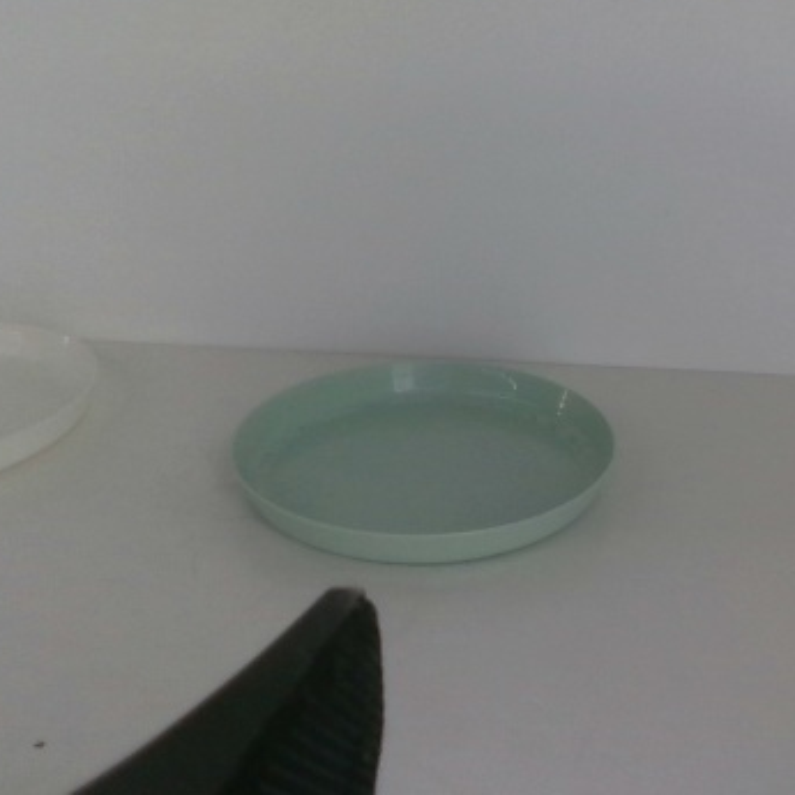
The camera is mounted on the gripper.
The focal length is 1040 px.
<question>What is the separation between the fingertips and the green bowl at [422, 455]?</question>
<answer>426 millimetres</answer>
